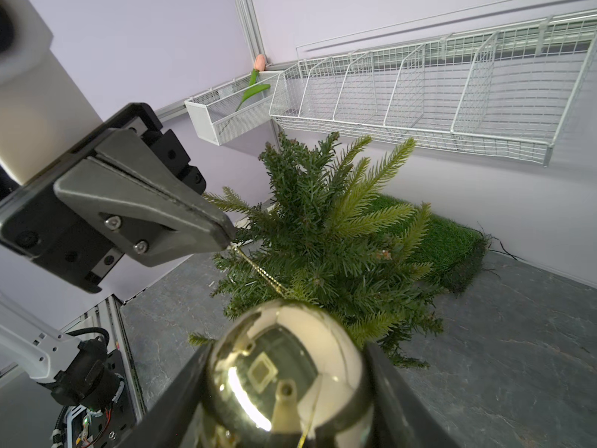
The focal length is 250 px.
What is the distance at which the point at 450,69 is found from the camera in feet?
1.472

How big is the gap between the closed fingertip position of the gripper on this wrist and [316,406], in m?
0.032

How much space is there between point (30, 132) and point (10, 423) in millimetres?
781

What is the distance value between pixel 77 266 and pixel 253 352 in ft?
0.331

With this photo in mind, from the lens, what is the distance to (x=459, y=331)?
465 millimetres

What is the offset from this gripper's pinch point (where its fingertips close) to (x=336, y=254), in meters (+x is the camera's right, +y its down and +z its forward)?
(0.042, -0.021, 0.160)

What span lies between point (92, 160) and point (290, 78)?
734 mm

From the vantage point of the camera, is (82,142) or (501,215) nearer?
(82,142)

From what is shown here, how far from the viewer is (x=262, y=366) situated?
0.071 m

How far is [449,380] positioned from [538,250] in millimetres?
302

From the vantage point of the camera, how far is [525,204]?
0.488 m

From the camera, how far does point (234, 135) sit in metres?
0.683

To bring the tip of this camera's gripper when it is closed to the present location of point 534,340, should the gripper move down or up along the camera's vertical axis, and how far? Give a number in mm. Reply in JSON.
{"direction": "down", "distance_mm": 127}

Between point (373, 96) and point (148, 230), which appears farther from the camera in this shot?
point (373, 96)

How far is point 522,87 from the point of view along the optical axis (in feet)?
1.321

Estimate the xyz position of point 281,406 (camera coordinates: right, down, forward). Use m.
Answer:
(-0.005, 0.043, 0.065)

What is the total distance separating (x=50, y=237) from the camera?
0.099 m

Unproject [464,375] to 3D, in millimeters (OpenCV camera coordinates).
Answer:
(260, 222, 418)

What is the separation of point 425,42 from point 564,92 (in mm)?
209

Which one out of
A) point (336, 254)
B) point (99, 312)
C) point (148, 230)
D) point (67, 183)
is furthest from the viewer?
point (99, 312)

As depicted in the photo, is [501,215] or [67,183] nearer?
[67,183]

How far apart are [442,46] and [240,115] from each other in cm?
47.5

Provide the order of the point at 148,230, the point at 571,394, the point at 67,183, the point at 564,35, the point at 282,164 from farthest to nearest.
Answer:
the point at 571,394, the point at 564,35, the point at 282,164, the point at 148,230, the point at 67,183

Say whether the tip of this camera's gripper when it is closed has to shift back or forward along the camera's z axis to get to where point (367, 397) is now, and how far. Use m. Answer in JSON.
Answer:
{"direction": "back", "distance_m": 0.025}

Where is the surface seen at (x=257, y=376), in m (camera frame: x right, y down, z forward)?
(-0.012, 0.039, 0.069)

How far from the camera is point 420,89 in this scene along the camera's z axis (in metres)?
0.499

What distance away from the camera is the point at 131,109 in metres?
0.130
